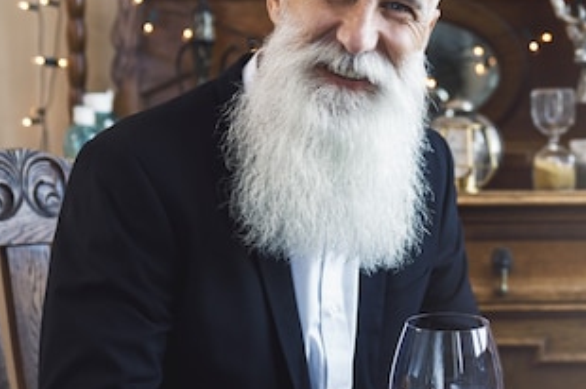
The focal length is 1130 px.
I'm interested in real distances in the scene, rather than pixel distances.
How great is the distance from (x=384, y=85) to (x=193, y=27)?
1.33 meters

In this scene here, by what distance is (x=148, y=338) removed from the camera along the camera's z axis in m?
1.47

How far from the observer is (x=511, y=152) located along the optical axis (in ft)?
9.51

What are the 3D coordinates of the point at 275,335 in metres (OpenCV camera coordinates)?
(-0.02, 0.19, 1.56)

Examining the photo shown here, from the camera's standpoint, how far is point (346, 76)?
1622 millimetres

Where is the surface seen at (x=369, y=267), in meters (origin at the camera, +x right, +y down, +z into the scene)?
(0.11, 0.11, 1.67)

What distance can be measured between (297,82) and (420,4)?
21 centimetres

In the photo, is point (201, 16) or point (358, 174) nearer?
point (358, 174)

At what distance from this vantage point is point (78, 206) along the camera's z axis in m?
1.52

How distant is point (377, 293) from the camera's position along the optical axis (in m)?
1.67

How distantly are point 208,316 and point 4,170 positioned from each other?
0.55 m

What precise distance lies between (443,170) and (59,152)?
4.72 feet

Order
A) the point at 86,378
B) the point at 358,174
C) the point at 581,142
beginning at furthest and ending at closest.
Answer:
1. the point at 581,142
2. the point at 358,174
3. the point at 86,378

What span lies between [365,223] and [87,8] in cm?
160

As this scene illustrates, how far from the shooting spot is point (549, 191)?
246 cm

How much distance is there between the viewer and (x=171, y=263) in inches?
60.1

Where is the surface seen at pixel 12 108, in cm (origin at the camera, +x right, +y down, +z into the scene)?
(-74, -23, 310)

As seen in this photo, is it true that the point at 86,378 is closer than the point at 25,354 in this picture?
Yes

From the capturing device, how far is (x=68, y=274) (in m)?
1.47

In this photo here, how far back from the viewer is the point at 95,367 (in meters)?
1.42

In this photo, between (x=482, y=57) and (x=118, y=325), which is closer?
(x=118, y=325)

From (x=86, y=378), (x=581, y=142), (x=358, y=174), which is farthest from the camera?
(x=581, y=142)

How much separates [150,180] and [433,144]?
0.61 metres
